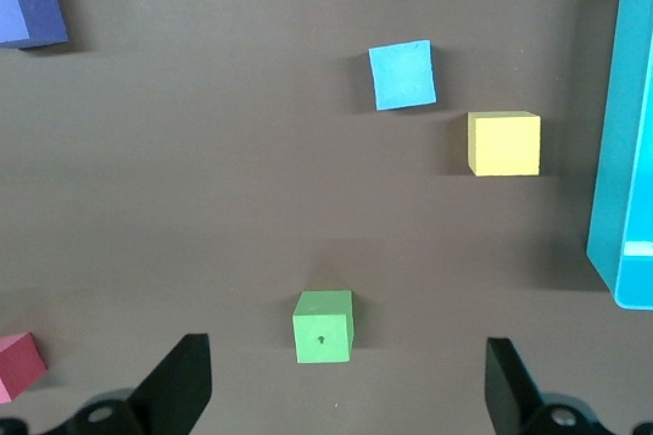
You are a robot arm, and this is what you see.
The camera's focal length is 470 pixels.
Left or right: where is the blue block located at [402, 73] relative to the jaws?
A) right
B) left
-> A) right
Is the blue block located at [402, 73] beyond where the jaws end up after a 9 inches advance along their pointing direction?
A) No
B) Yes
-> B) Yes
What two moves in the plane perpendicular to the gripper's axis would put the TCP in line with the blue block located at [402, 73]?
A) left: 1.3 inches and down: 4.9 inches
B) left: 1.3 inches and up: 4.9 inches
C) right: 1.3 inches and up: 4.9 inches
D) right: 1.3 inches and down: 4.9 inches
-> C) right: 1.3 inches and up: 4.9 inches
